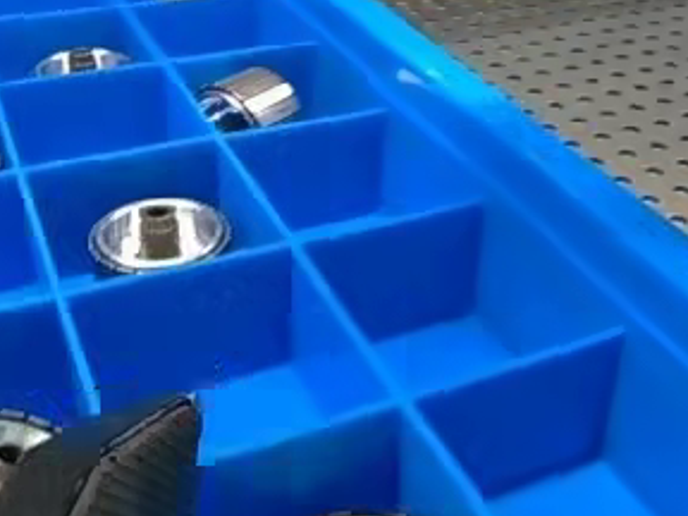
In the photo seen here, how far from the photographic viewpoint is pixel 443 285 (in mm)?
242

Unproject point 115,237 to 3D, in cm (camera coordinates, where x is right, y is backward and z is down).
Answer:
(-5.7, -23.9, -0.5)

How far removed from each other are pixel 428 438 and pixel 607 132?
223mm

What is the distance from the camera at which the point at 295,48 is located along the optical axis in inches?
12.36

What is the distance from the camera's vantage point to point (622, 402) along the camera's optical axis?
196 millimetres

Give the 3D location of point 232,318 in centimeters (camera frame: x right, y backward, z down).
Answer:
(-2.5, -22.1, 1.5)

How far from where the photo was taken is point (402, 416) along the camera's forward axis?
0.174m

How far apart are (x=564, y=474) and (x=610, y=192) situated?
63 mm

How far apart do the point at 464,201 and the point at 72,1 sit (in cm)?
21.0

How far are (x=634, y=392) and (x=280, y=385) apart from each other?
0.276 feet

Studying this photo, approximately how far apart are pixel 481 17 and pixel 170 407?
393mm

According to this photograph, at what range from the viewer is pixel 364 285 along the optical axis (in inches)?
9.12

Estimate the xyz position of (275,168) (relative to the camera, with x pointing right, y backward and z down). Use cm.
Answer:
(-1.9, -26.8, -2.5)

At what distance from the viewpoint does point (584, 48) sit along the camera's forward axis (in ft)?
1.397

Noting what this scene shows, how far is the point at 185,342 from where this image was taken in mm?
219

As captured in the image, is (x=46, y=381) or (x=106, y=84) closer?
(x=46, y=381)

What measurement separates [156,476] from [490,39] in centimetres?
37.5

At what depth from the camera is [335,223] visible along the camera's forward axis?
286 mm

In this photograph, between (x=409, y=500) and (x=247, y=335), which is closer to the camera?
(x=409, y=500)

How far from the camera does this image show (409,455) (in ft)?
0.571

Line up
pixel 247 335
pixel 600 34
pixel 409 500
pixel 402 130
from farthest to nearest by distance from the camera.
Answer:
pixel 600 34 → pixel 402 130 → pixel 247 335 → pixel 409 500

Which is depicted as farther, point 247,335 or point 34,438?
point 247,335

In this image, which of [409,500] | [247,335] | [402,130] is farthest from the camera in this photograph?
[402,130]
